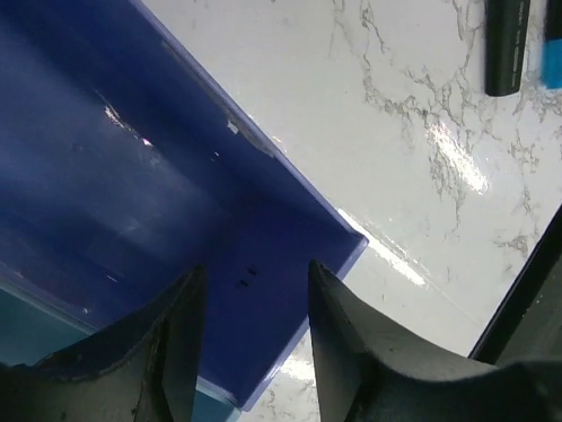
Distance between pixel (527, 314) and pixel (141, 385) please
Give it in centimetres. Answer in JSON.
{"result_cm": 39.9}
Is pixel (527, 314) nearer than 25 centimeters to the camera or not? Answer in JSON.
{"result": false}
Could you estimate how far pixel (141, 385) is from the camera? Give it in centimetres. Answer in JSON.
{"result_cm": 6.9}
